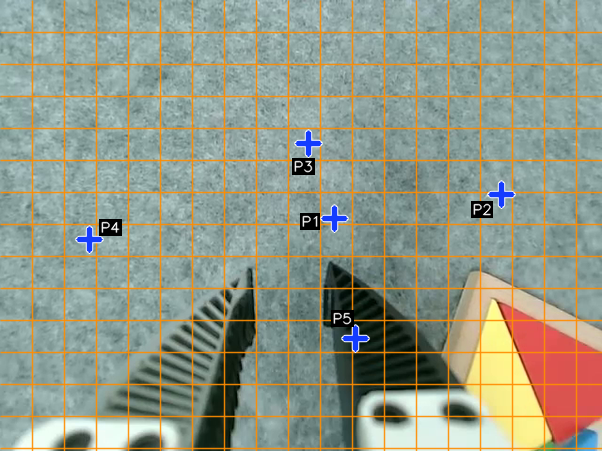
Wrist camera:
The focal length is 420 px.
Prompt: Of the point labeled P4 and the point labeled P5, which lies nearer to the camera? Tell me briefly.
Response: That would be the point labeled P5.

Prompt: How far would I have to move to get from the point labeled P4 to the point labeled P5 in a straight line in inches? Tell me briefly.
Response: 4.9 inches or so.

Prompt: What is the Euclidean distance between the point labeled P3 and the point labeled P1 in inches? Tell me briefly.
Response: Looks like 1.5 inches.

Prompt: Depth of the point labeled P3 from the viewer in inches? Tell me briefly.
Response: The camera is 8.0 inches from the point labeled P3.

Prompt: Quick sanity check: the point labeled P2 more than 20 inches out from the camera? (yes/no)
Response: no

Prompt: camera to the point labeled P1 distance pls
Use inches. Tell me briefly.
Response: 7.8 inches, roughly.

